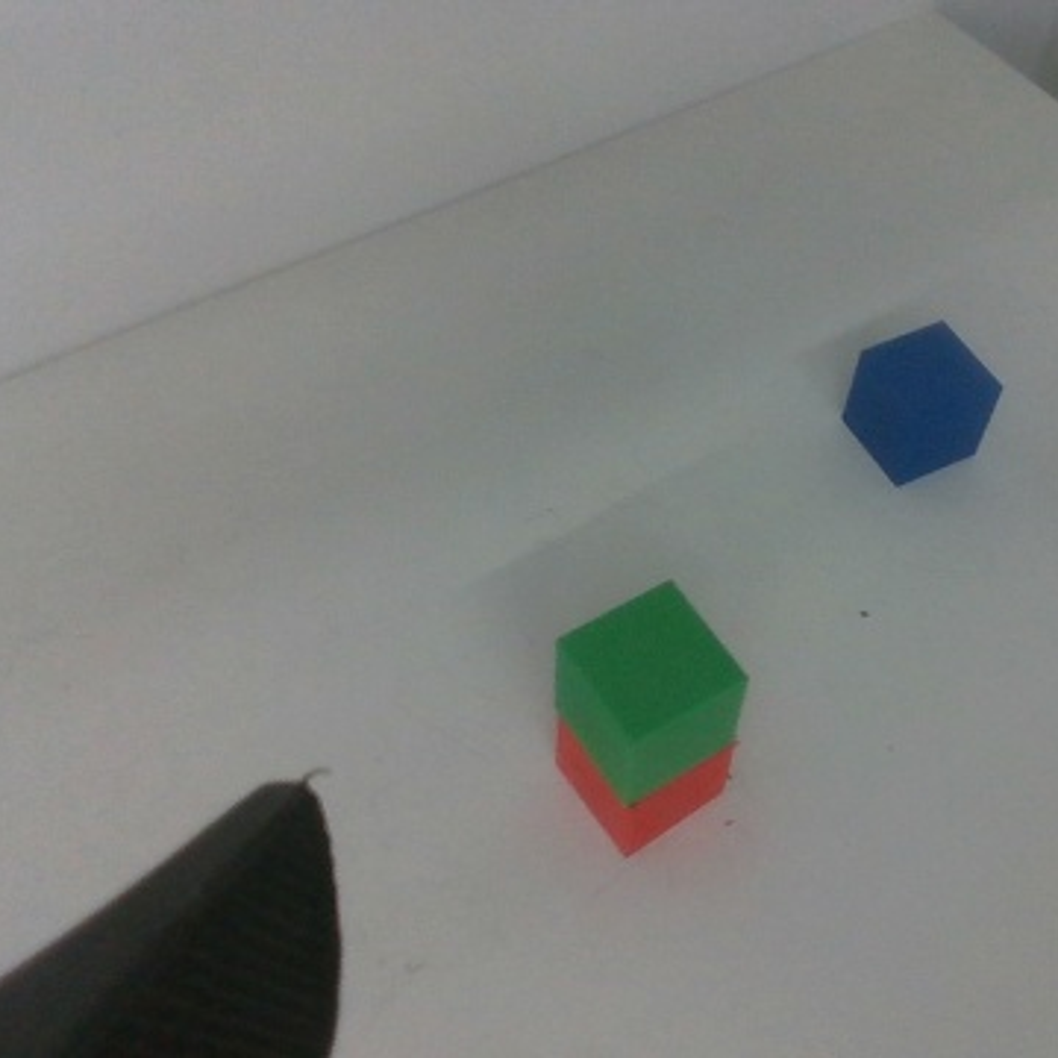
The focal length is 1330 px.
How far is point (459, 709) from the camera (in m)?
0.58
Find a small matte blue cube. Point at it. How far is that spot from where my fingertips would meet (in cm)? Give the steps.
Where the fingertips would meet: pixel (737, 876), depth: about 11.9 cm
Small matte blue cube: pixel (924, 392), depth: about 62.1 cm
Ahead = object depth - fingertip depth = 62.1 - 11.9 = 50.2 cm
Right of the fingertips: about 10.4 cm
Down from the fingertips: about -9.5 cm
Straight-line distance = sqrt(ahead^2 + right^2 + down^2) = sqrt(50.2^2 + 10.4^2 + (-9.5)^2) = 52.1 cm
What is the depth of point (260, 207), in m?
0.69
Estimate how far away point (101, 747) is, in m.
0.56
